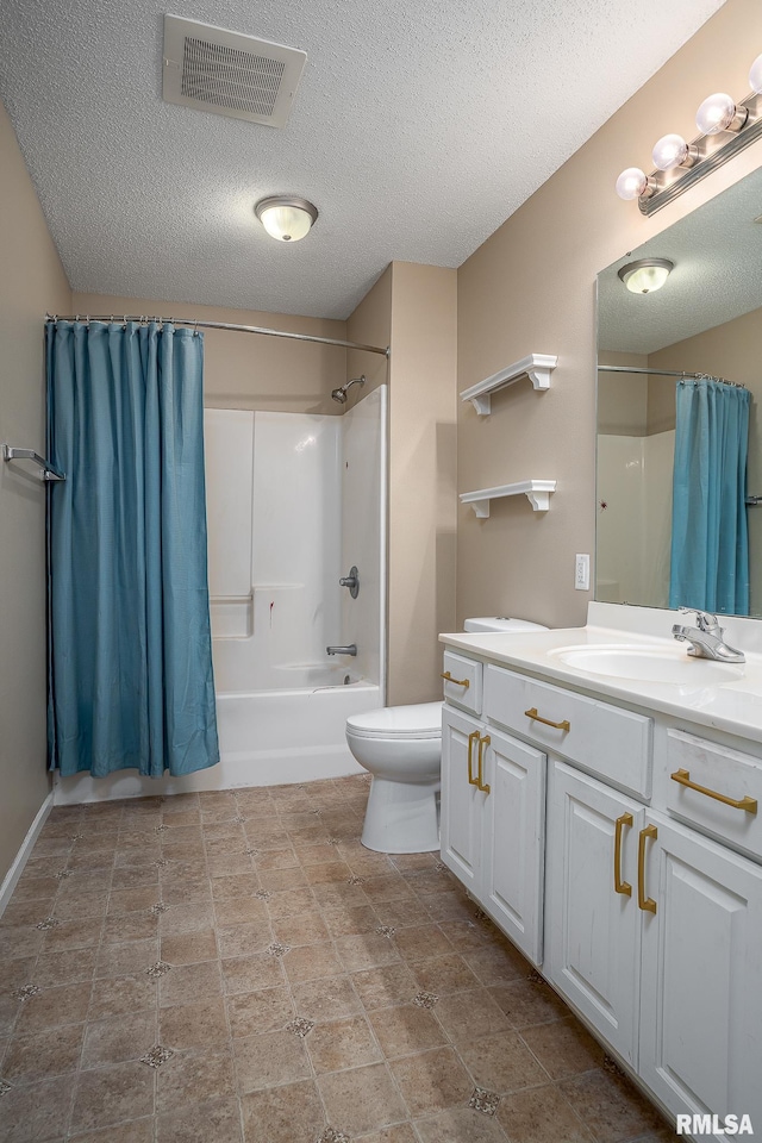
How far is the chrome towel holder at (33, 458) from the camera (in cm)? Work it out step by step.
Endpoints: (1, 448), (64, 476)
Real size ≈ 22.2 cm
Apparent size = √((64 - 1)² + (476 - 448)²) = 69 px
Focal length ≈ 680 px
Depth = focal length · real size / apparent size = 680 · 22.2 / 69 = 218.8 cm
